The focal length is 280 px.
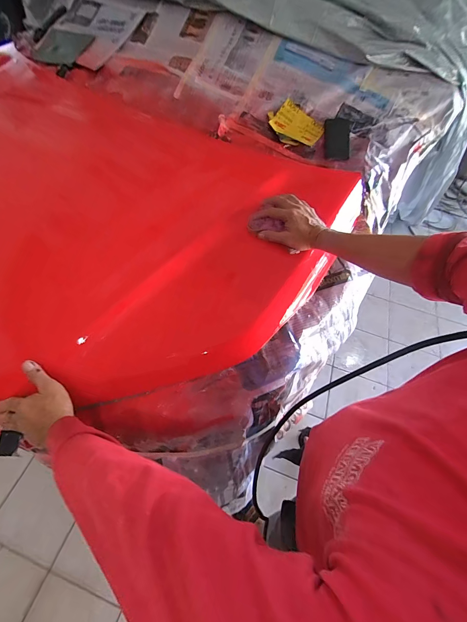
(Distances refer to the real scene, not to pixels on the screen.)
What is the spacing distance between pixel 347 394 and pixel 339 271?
1.039 metres

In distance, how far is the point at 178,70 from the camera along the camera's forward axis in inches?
31.55

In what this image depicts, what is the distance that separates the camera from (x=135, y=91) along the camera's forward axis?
31.42 inches

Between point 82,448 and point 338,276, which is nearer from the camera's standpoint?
point 82,448

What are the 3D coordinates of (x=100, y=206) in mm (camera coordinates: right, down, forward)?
(-303, -237, 612)

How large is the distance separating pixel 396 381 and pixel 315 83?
1.388 metres

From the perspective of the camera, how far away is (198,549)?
23.7cm

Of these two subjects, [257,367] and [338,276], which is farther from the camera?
[338,276]

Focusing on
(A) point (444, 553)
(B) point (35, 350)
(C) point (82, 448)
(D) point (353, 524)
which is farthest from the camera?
(B) point (35, 350)

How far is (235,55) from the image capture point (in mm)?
807

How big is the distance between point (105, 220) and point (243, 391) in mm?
464

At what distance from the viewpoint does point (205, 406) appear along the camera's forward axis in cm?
51.6

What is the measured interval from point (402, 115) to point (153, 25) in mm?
816

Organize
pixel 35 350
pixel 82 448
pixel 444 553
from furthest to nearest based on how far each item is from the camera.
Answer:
pixel 35 350 > pixel 82 448 > pixel 444 553

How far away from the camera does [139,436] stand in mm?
511

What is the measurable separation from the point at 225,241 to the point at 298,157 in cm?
37.8

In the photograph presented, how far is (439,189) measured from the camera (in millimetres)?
1269

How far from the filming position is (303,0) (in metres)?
0.761

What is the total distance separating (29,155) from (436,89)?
113.8 cm

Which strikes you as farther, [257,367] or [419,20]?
[419,20]

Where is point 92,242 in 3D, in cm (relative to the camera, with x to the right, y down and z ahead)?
(-29.8, -14.3, 56.9)

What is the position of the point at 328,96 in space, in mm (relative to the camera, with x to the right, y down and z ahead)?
(273, -626, 804)

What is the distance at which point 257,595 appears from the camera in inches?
6.97
